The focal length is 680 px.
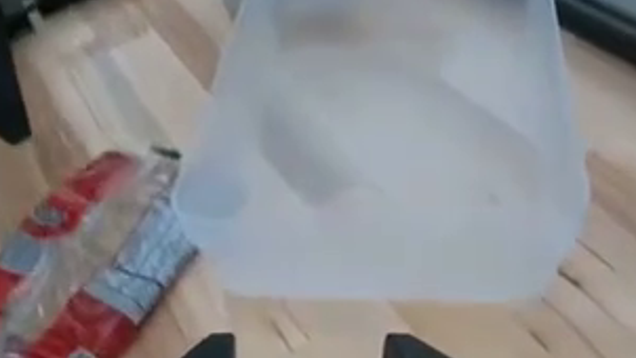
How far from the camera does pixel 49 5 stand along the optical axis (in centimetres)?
64.8

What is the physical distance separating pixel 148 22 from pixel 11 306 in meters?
0.318

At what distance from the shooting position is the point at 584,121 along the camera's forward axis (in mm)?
428

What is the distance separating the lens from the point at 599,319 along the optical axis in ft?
1.069

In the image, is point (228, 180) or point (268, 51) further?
point (268, 51)

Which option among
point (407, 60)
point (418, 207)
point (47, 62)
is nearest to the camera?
point (418, 207)

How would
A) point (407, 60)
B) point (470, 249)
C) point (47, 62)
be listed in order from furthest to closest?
point (47, 62), point (407, 60), point (470, 249)

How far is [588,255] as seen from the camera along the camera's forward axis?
13.93 inches

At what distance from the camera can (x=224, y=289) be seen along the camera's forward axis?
0.367 m

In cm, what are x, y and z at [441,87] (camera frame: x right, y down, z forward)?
(8.0, -5.9, 47.2)

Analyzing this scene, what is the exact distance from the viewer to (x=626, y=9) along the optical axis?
47.7cm

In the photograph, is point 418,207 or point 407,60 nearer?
point 418,207

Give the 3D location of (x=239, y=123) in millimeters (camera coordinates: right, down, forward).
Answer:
(-53, -36, 457)

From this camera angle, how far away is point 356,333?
33.6 centimetres

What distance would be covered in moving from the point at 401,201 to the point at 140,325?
0.162 meters

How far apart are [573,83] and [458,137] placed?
0.086 metres

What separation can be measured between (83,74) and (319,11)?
0.198 meters

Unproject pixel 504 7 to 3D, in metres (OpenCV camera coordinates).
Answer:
(0.127, -0.117, 0.505)

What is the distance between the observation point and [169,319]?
35.7cm

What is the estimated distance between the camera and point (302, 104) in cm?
47.9

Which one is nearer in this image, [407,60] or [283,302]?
[283,302]

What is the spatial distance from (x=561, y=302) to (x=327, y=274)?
0.113 meters

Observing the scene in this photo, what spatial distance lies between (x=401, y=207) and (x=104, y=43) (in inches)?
13.06
